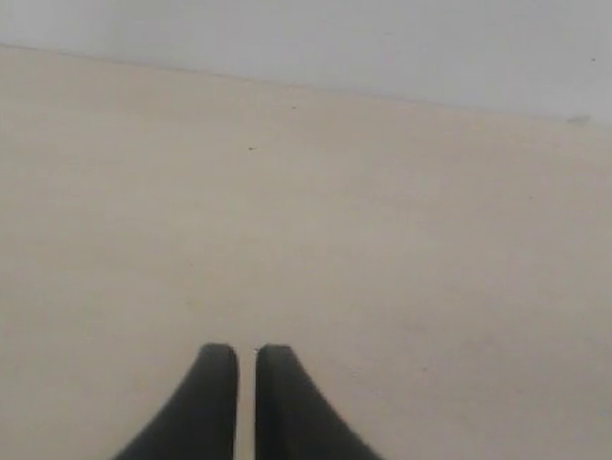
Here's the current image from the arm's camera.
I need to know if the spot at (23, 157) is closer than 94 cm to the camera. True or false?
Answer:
True.
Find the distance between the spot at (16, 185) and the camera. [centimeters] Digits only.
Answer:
45.7
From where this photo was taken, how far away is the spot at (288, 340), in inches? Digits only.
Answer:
15.0
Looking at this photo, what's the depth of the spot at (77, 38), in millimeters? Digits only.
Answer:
628
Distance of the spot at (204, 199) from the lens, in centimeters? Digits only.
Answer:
48.4
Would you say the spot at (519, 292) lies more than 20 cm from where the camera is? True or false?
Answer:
True.
